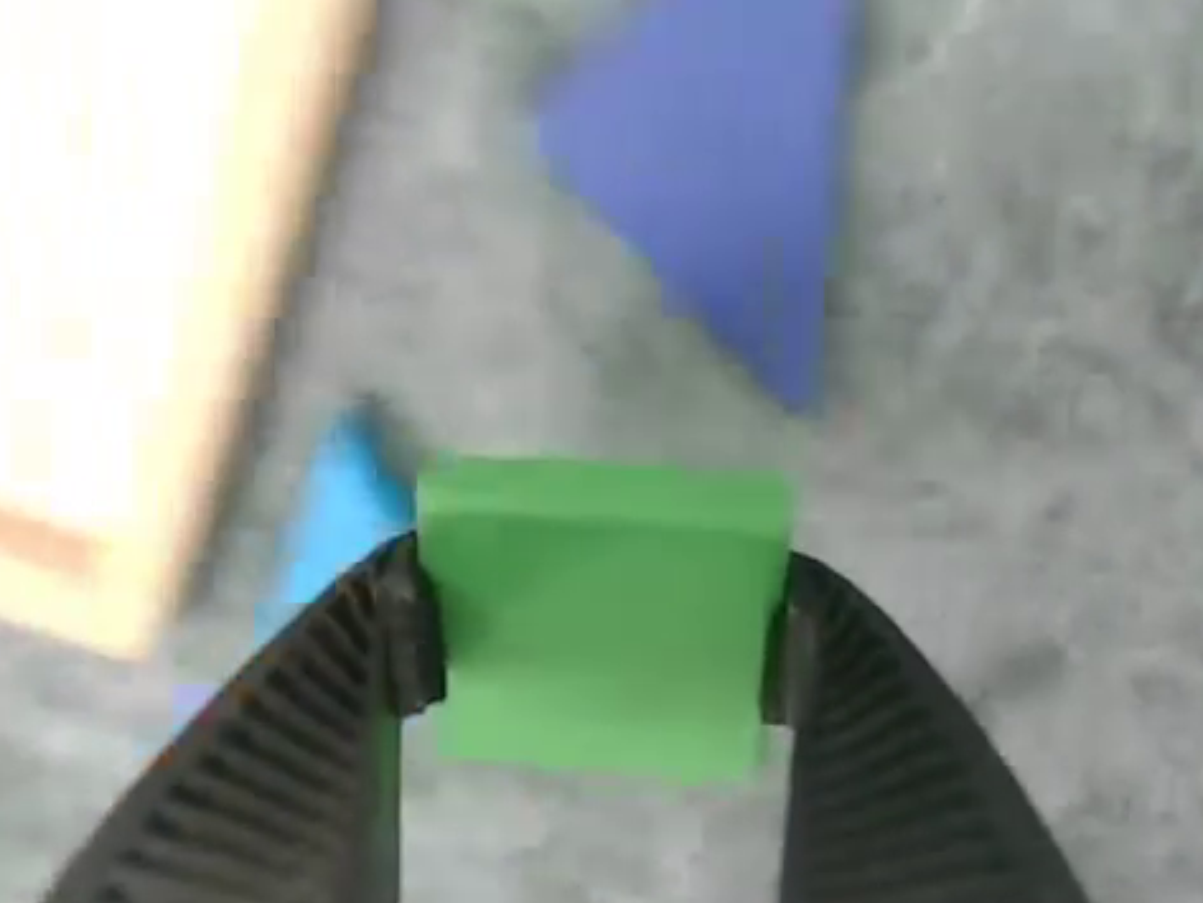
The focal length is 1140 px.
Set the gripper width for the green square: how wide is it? Maybe 3.6 cm.
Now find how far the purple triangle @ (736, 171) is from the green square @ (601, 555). About 4.5 cm apart.
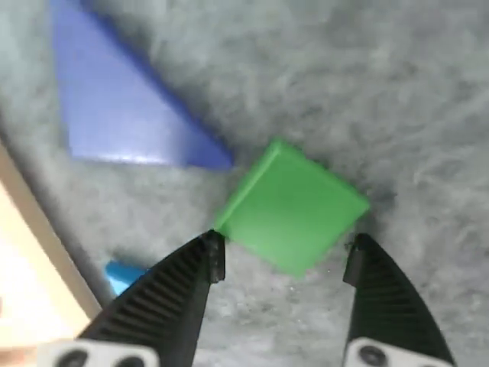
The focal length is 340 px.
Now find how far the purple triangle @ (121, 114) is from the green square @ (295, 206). About 5.7 cm apart.
